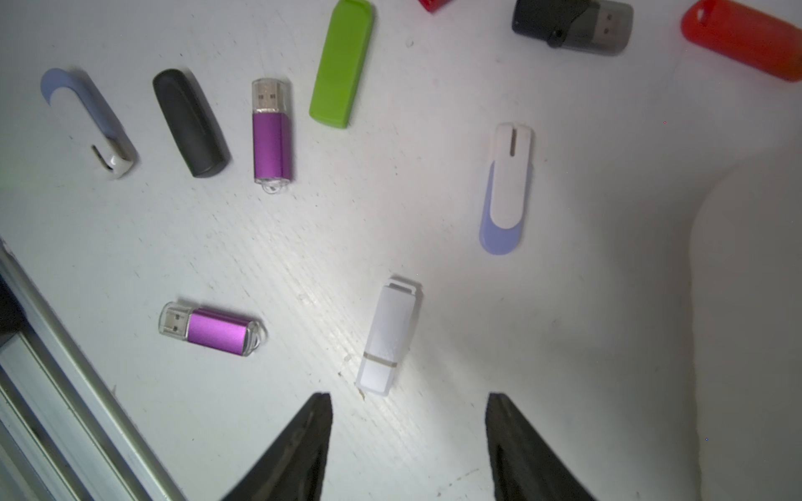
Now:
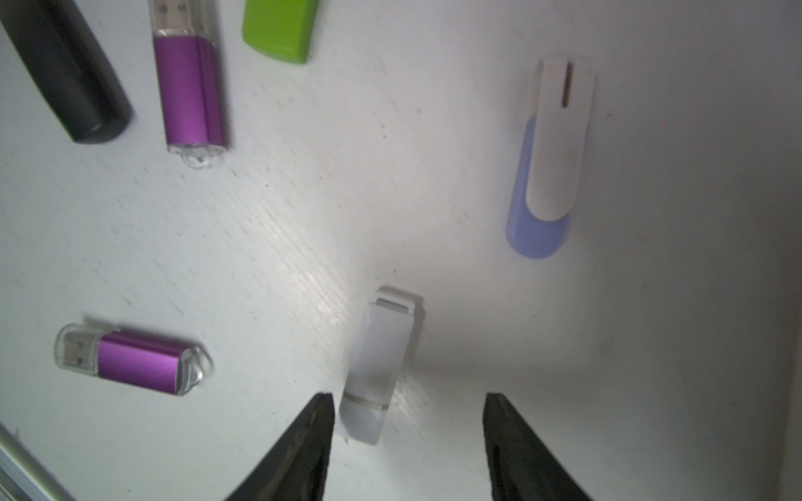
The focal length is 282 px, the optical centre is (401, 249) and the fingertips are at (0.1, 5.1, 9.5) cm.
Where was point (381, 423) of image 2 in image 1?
[391, 378]
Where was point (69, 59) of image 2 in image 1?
[199, 126]
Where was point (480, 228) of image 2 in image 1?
[461, 235]
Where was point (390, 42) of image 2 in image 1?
[401, 115]
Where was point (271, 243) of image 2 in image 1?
[316, 245]
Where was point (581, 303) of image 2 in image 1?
[534, 289]
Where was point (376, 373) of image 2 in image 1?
[388, 339]
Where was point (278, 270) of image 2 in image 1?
[320, 265]
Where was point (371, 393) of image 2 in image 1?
[385, 354]
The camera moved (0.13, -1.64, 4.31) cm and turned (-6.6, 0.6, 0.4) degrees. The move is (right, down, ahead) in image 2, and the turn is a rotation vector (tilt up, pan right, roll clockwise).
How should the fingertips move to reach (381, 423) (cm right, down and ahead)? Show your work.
Same point in image 1: (391, 378)
Lens distortion: small
Without the rotation = (391, 378) rotated by (6.6, -0.6, -0.4) degrees = (389, 341)
Shift in y = 341 - 423 = -82 px
Pixels from centre = 341 - 249 = 92 px
Depth = (focal length * move down - pixels from centre * move ahead) / shift = (282 * (-1.64) - 92 * 4.31) / (-82) = (-462.48 - 396.52) / (-82) = -859 / (-82) = 10.5 cm
Right of the camera ~ -0.7 cm
Down from the camera ~ 6.1 cm
Offset = (right, down, depth) - fingertips = (-0.7, 6.1, 10.5) - (0.1, 5.1, 9.5) = (-0.8, 1.0, 1.0) cm
Would the fingertips close on that exact spot? maybe
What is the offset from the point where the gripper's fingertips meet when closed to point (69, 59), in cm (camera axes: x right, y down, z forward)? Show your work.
Same point in image 1: (199, 126)
Lens distortion: small
Without the rotation = (199, 126) rotated by (6.6, -0.6, -0.4) degrees = (181, 85)
Shift in x = 181 - 69 = 112 px
Pixels from centre = 181 - 401 = -220 px
Depth = (focal length * move right - pixels from centre * move ahead) / shift = (282 * 0.13 - (-220) * 4.31) / 112 = (36.66 - (-948.2)) / 112 = 984.86 / 112 = 8.8 cm
Right of the camera ~ -10.4 cm
Down from the camera ~ -5.5 cm
Offset = (right, down, depth) - fingertips = (-10.4, -5.5, 8.8) - (0.1, 5.1, 9.5) = (-10.5, -10.6, -0.7) cm
Would the fingertips close on that exact spot? no
